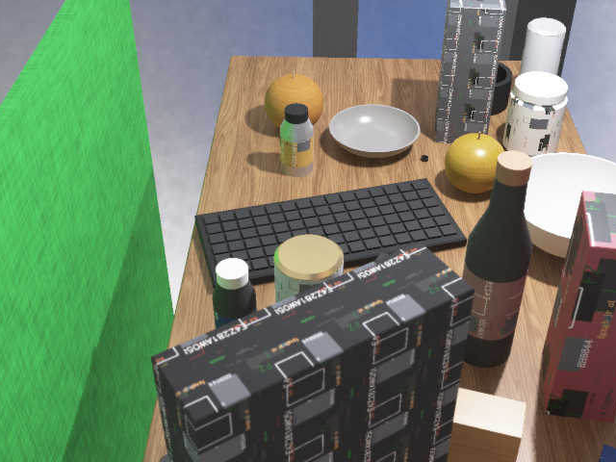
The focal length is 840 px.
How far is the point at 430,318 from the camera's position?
506mm

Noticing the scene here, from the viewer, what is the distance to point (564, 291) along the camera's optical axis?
76.0 centimetres

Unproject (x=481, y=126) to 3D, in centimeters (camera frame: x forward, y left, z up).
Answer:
(114.6, -23.8, 14.3)

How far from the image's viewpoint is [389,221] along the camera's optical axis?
3.289ft

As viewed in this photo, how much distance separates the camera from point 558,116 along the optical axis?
1.09 m

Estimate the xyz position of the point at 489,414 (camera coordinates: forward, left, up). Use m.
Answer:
(0.724, -0.157, -0.159)

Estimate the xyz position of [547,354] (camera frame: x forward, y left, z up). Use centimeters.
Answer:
(82.0, -23.5, -12.2)

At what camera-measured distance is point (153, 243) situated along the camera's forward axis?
5.077ft

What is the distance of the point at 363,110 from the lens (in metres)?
1.20

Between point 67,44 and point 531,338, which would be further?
point 67,44

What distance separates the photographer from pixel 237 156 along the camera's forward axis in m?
1.14

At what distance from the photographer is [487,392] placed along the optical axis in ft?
2.68

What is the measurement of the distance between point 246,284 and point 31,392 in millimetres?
298

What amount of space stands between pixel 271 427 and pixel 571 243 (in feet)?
1.28

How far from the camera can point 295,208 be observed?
1024 millimetres

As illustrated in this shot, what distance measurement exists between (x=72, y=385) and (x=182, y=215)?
135.4cm

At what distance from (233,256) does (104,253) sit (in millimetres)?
330

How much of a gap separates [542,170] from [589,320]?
36.3cm

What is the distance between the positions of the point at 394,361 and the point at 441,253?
0.49 meters
